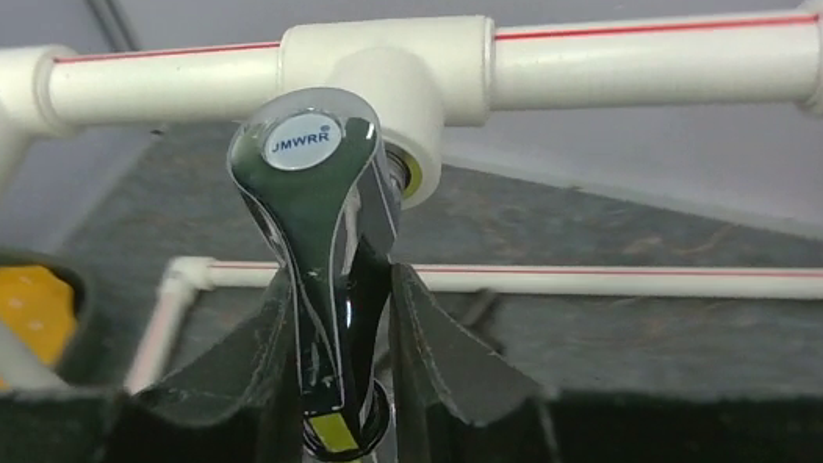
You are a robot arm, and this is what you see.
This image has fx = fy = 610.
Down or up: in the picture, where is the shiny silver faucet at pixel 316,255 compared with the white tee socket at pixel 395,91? down
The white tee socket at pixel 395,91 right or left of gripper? right
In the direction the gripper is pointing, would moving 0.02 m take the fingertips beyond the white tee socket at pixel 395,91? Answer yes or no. no
